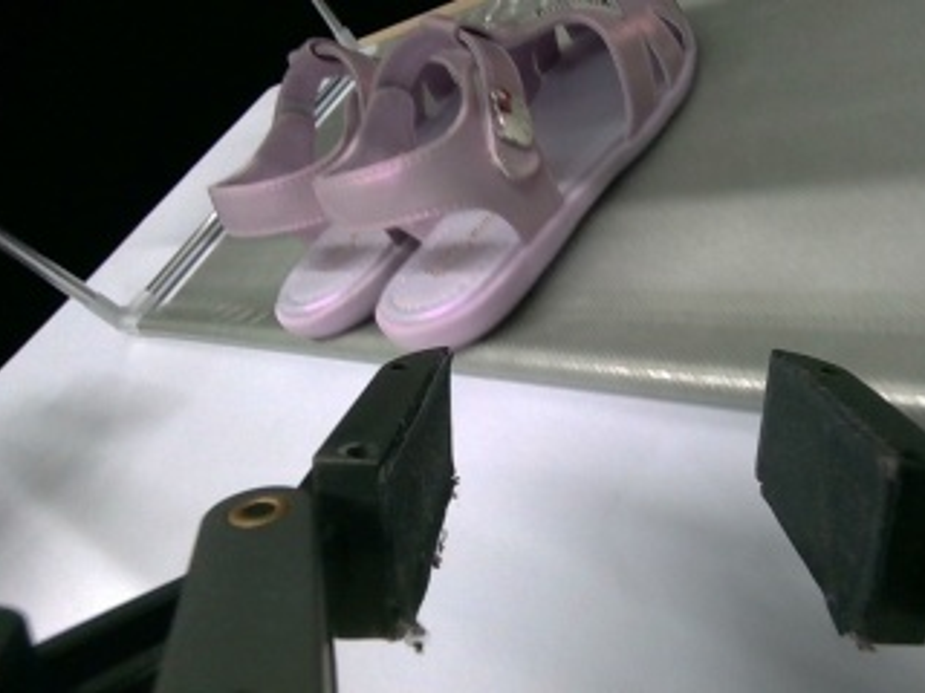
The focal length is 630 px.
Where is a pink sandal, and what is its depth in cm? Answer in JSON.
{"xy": [573, 82], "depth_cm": 25.5}
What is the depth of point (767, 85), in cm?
21.0
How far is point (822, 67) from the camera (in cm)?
20.1
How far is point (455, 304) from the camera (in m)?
0.184
